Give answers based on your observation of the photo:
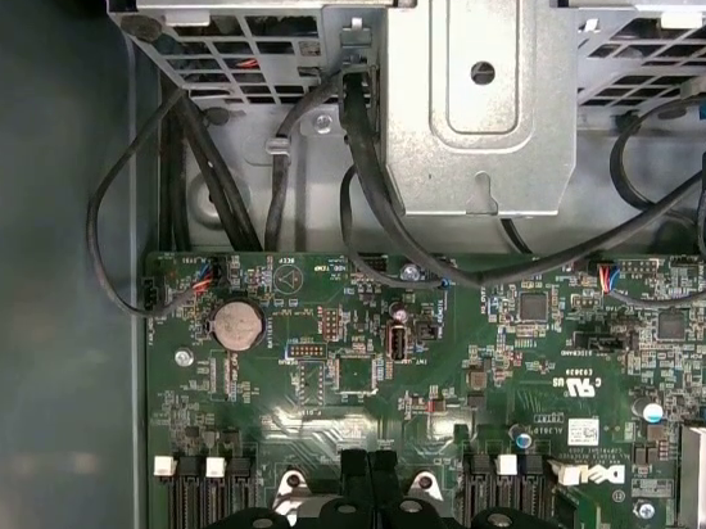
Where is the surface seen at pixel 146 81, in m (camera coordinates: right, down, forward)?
(-0.085, -0.076, 0.209)

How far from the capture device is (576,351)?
214mm

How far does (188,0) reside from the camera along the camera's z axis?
13.1 cm

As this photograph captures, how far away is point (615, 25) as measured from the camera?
141 millimetres

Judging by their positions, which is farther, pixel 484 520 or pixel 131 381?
pixel 131 381

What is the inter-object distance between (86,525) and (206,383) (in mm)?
66

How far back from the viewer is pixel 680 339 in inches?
8.42

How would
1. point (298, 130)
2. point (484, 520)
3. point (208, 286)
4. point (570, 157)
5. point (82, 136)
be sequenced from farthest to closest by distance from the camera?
point (298, 130) > point (208, 286) > point (82, 136) > point (570, 157) > point (484, 520)

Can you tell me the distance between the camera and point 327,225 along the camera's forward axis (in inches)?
8.88

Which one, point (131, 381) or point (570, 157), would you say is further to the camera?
point (131, 381)

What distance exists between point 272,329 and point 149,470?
0.262 ft

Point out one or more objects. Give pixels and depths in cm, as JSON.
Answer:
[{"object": "metal drive cage", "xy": [471, 89], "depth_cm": 13.0}]

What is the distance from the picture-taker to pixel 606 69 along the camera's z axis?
17.6cm

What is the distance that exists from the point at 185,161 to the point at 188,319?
0.232ft

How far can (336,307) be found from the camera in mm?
212

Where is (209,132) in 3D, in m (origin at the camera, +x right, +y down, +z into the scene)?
(-0.064, -0.059, 0.227)

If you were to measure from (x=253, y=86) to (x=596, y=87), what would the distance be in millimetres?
130

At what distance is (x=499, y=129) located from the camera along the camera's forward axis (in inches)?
5.12
